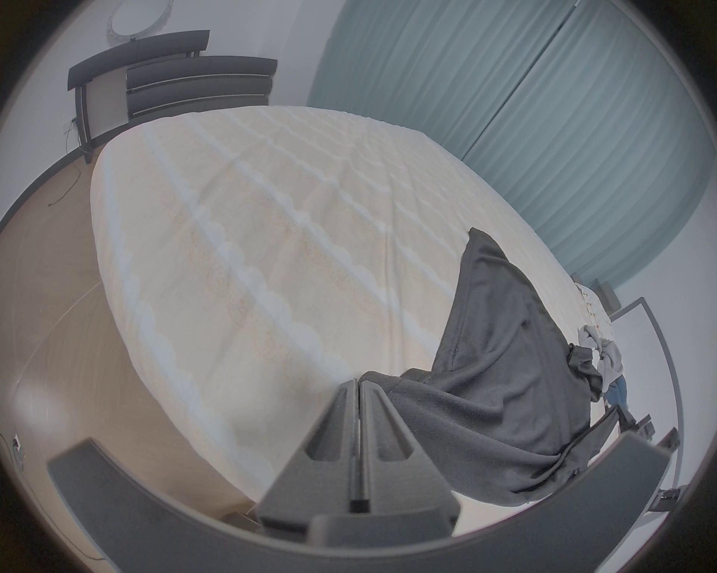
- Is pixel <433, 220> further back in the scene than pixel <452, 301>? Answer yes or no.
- yes
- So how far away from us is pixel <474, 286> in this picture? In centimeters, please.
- 22 cm
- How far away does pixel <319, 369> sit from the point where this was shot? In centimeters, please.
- 11 cm
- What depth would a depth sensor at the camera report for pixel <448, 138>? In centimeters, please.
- 114 cm
